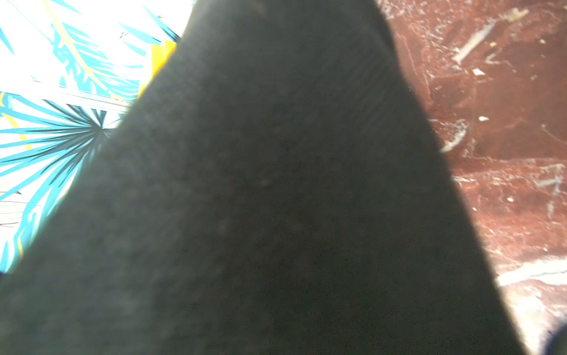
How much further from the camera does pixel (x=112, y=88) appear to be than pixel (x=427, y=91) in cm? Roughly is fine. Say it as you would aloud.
forty-three centimetres

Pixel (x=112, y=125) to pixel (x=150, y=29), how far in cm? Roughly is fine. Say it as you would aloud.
thirty-six centimetres

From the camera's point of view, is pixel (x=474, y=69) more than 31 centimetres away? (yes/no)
no

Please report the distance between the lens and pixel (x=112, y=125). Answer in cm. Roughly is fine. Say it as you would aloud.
sixty-eight centimetres

